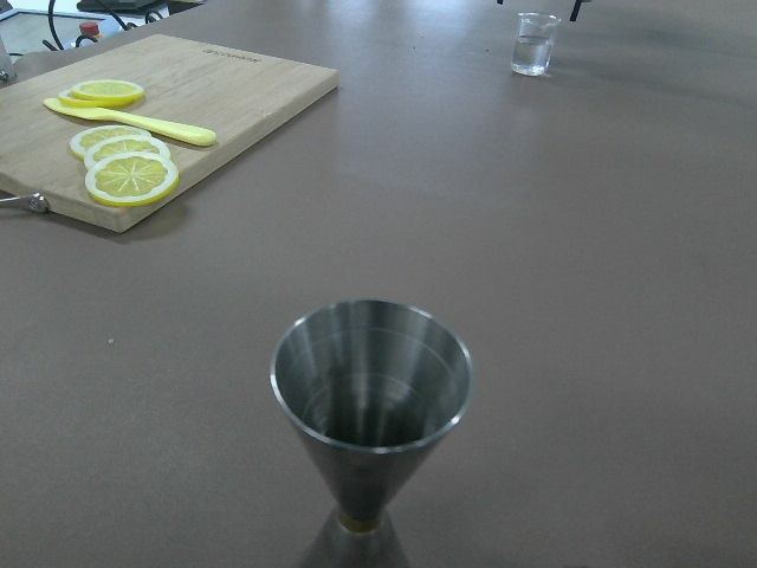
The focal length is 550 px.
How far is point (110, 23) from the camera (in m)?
0.964
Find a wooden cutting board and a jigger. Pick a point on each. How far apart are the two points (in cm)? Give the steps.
Wooden cutting board: pixel (238, 94), depth ≈ 51.7 cm
Jigger: pixel (371, 375), depth ≈ 15.3 cm
Offset across the image ≈ 24.4 cm
Depth offset = 51.7 − 15.3 = 36.4 cm
Distance = √(offset across the image² + depth offset²) = √(24.4² + 36.4²) = 43.8 cm
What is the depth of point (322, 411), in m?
0.152
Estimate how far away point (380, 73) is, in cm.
63.9
